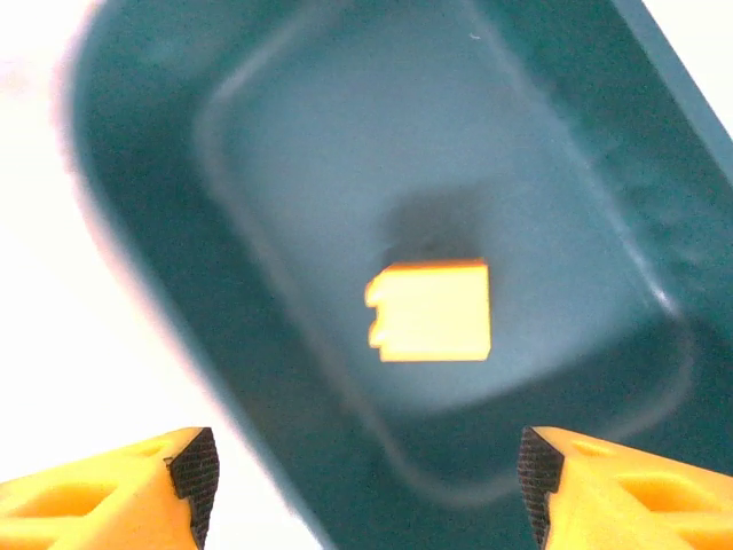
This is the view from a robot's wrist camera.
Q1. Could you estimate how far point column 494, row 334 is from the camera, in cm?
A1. approximately 19.1 centimetres

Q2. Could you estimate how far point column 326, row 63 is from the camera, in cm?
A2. approximately 18.8 centimetres

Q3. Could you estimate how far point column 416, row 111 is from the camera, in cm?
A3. approximately 18.4 centimetres

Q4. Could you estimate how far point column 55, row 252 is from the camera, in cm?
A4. approximately 23.0 centimetres

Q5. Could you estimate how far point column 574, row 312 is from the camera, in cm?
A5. approximately 18.2 centimetres

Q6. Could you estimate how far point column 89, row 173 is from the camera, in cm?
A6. approximately 15.0 centimetres

